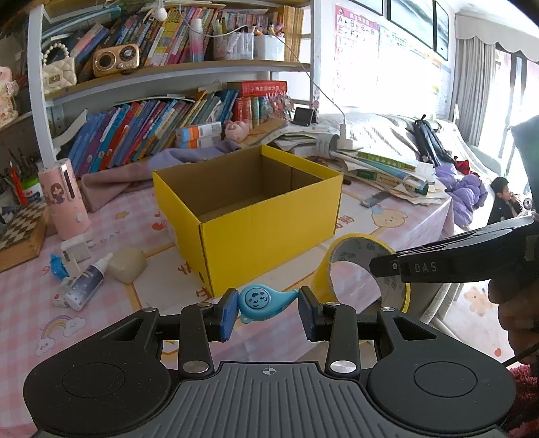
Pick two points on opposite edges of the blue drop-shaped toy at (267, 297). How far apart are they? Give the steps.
Actual span ≈ 2.0 cm
Edges: (266, 286), (270, 318)
Apparent span = √((270 − 266)² + (318 − 286)²) = 32 px
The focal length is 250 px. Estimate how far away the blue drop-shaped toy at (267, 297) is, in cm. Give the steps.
Depth = focal length × actual span ÷ apparent span = 250 × 2.0 ÷ 32 = 15.6 cm
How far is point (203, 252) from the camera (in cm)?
28.0
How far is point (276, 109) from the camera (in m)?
0.860
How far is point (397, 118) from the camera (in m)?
1.552
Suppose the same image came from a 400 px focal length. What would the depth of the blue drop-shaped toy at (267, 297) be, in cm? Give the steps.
Depth = focal length × actual span ÷ apparent span = 400 × 2.0 ÷ 32 = 25.0 cm
